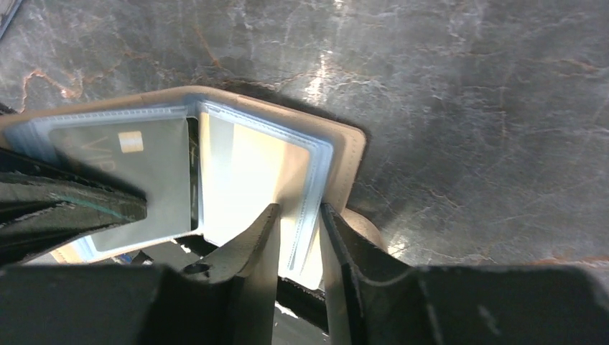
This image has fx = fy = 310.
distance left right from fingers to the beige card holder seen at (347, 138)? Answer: Right: 0.020 meters
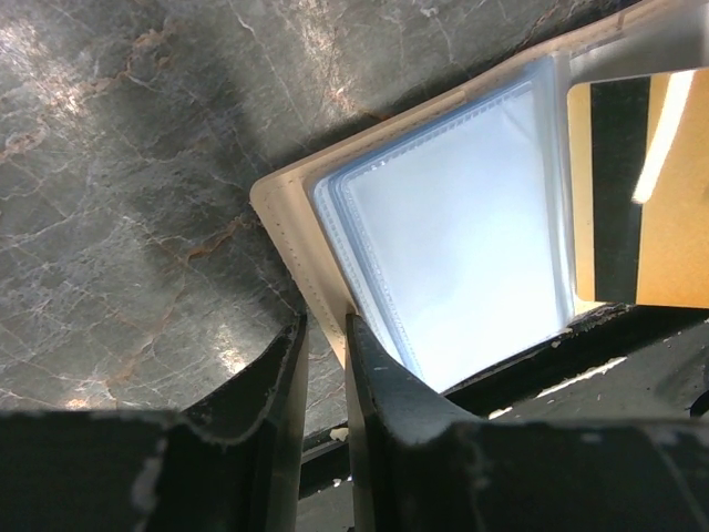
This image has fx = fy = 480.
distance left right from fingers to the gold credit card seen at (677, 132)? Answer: Right: 0.090 meters
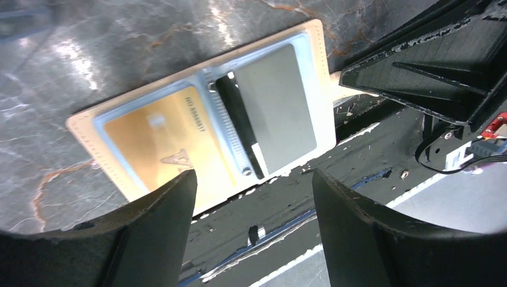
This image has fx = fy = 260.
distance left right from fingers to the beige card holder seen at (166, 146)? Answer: Left: 0.056 meters
